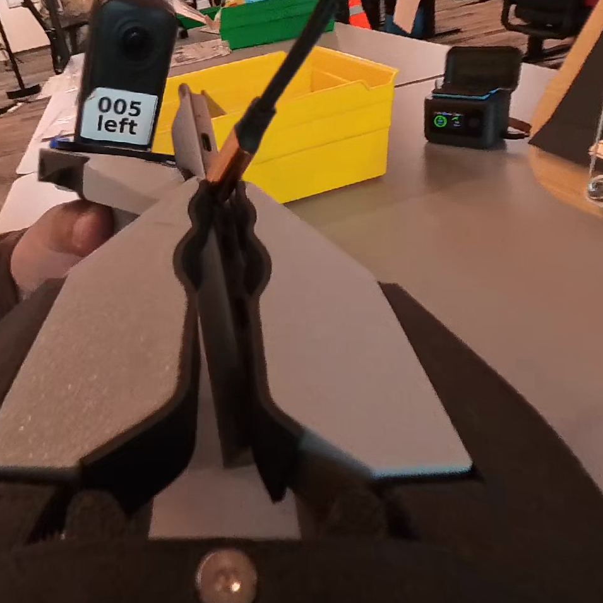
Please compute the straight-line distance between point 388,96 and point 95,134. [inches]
11.2 inches

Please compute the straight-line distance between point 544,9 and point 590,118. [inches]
103.7 inches

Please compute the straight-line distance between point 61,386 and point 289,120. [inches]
15.6 inches

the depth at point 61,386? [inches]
2.8 inches

